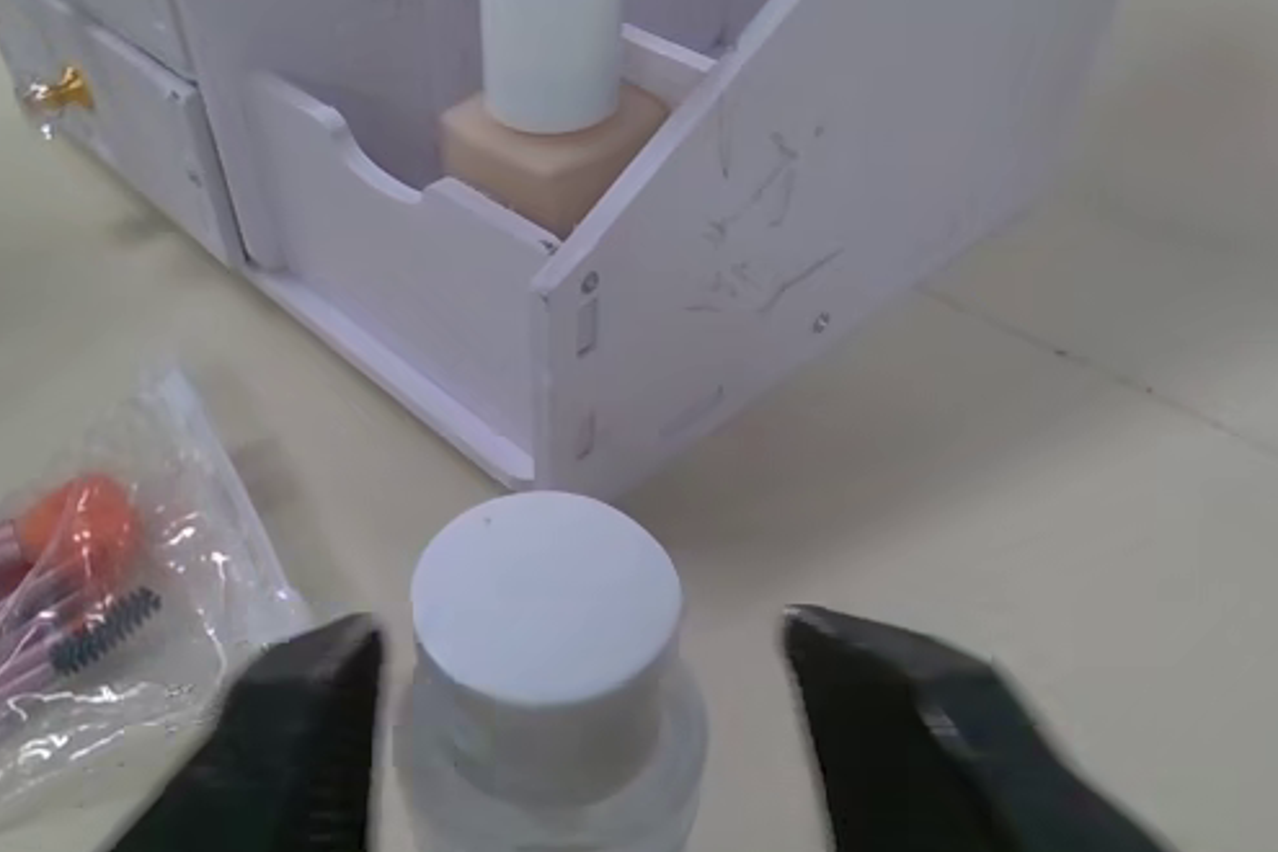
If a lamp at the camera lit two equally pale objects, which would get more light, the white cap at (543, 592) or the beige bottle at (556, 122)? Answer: The white cap.
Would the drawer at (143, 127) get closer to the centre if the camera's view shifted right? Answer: No.
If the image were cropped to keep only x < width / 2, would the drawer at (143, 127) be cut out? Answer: No.
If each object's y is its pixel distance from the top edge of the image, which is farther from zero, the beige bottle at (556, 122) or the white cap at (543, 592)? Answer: The white cap.
